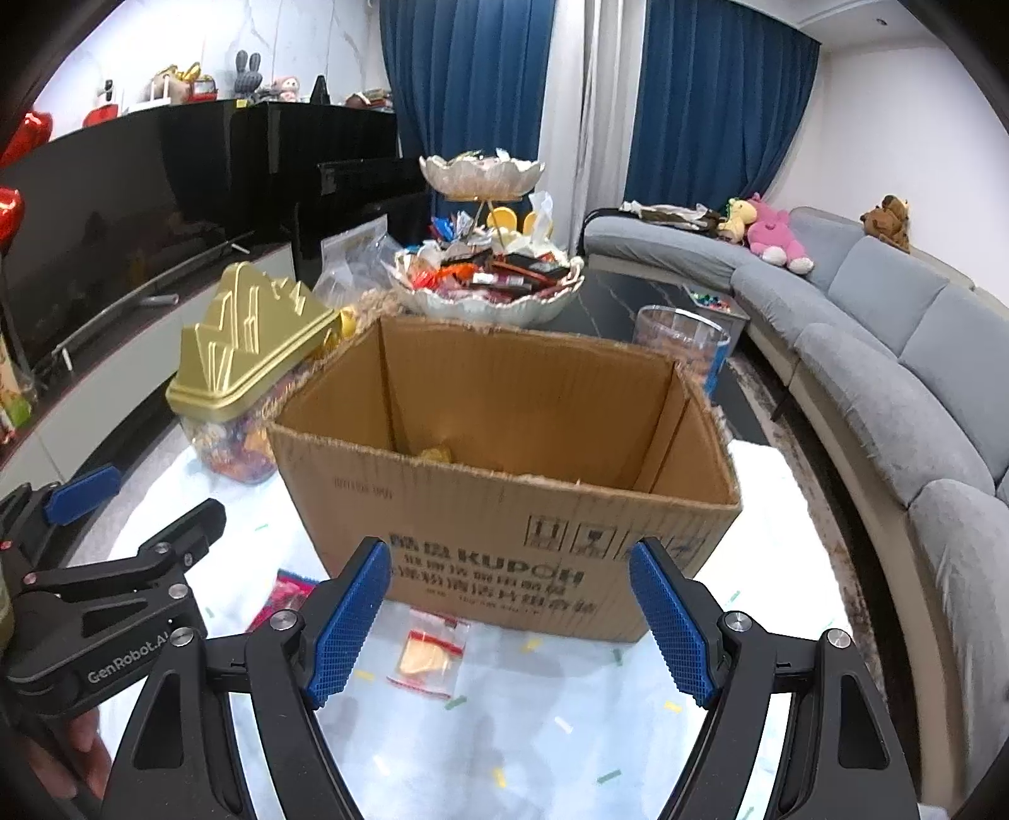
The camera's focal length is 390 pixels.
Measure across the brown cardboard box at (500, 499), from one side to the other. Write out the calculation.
Actual size ≈ 20.1 cm
Edges: (483, 620), (524, 331)
Apparent size = sqrt((524 - 483)^2 + (620 - 331)^2) = 292 px
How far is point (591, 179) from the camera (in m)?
2.10
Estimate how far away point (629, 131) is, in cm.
185.9
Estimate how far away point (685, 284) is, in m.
1.65
